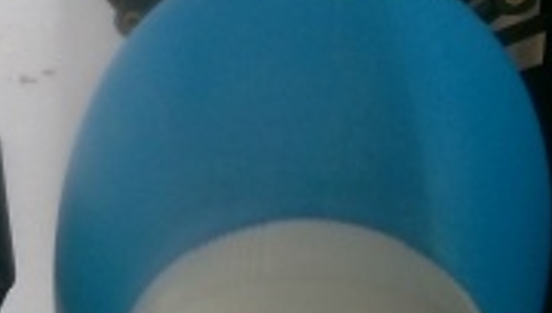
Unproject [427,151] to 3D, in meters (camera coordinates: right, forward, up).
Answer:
(0.022, 0.099, 0.001)

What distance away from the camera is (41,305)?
1.049 feet

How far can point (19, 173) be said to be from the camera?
0.993 feet

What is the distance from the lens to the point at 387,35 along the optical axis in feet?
0.33

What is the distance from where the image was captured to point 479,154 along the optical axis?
10.3 centimetres

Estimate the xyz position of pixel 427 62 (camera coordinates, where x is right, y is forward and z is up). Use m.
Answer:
(0.022, 0.101, 0.014)

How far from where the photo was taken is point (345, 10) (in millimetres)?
101

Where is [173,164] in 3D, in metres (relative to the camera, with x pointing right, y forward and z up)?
(-0.015, 0.095, -0.001)

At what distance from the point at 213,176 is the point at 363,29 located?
0.03m

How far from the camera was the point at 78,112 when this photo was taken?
0.979ft

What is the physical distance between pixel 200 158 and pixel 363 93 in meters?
0.03

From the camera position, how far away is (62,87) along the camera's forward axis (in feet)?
0.97

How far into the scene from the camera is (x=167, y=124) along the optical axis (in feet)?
0.32

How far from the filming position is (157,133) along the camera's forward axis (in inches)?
3.84
